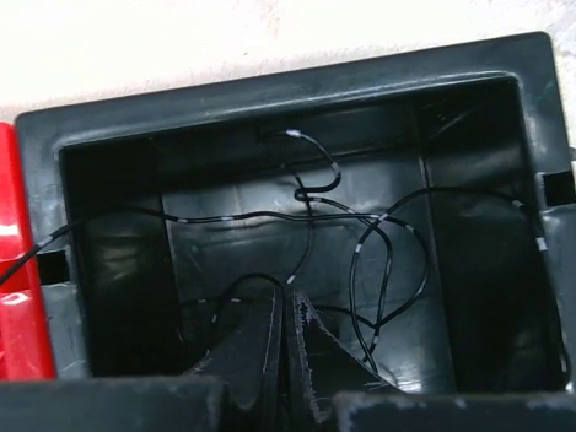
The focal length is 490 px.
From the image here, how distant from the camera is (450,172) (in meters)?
0.155

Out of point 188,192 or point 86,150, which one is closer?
point 86,150

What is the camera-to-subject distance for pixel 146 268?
15.1 centimetres

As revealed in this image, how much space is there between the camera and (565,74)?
184 mm

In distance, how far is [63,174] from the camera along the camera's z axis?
4.18 inches

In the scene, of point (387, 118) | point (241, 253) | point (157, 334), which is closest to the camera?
point (387, 118)

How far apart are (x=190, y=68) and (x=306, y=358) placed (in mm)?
134

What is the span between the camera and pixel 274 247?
0.180 m

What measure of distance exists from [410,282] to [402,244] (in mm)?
15

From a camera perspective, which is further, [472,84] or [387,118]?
[387,118]

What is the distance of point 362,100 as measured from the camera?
0.351 feet

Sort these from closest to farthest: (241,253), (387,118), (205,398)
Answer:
(205,398)
(387,118)
(241,253)

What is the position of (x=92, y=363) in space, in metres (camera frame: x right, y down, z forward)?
(-0.043, 0.033, 0.105)

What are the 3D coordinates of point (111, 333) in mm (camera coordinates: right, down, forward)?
(-43, 29, 116)

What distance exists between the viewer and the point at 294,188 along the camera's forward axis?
0.596 ft

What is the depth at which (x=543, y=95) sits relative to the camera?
105 millimetres

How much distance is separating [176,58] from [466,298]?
5.37 inches

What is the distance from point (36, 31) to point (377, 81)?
0.148 meters

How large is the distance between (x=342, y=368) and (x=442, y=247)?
0.100 metres

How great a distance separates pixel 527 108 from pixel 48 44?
171 millimetres

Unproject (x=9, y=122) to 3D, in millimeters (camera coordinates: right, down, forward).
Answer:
(-107, -36, 186)

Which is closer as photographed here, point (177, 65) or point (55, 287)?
point (55, 287)

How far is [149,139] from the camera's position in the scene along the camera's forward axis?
0.357ft
